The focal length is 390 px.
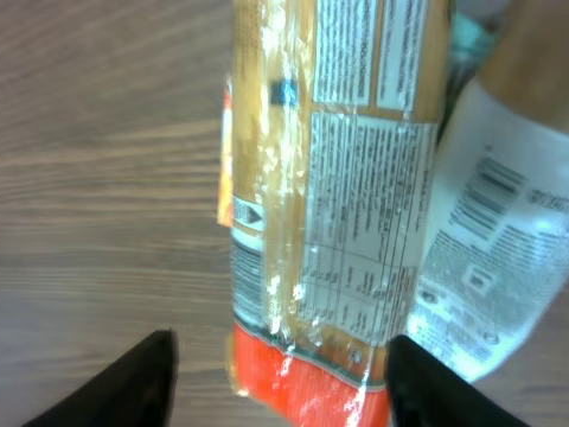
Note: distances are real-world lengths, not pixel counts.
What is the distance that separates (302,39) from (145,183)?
0.145 m

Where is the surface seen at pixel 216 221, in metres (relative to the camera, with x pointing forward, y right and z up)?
(0.226, -0.040, -0.005)

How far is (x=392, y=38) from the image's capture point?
0.110 meters

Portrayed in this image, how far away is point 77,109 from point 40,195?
75mm

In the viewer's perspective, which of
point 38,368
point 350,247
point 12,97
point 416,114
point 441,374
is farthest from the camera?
point 38,368

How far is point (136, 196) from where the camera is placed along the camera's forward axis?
235mm

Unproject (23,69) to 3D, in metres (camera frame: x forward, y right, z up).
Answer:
(0.220, -0.152, 0.084)

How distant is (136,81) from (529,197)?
0.617ft

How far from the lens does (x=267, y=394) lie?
18.2cm

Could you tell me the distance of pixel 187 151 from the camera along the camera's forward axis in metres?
0.212

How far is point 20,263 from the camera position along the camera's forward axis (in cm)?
29.3

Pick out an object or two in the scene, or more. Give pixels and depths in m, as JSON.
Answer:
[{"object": "package", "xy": [320, 178], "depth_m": 0.135}]

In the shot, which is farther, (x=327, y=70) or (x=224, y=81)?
(x=224, y=81)

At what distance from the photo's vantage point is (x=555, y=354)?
198 mm

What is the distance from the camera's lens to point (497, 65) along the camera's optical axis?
0.100m

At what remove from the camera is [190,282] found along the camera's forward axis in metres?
0.252

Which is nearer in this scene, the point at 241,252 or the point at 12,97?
the point at 241,252
